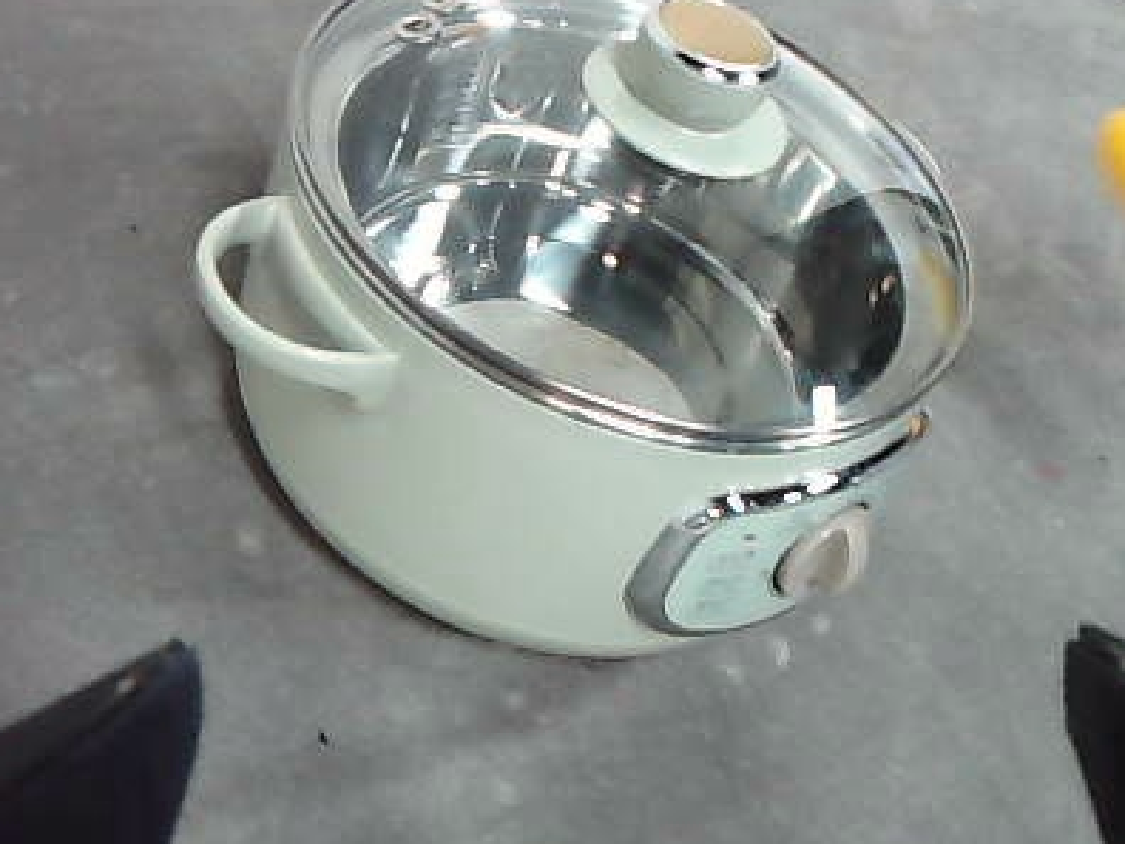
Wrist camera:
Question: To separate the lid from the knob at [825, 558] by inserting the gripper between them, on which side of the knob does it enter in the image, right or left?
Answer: Left

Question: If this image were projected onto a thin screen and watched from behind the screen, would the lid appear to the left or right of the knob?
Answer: Right

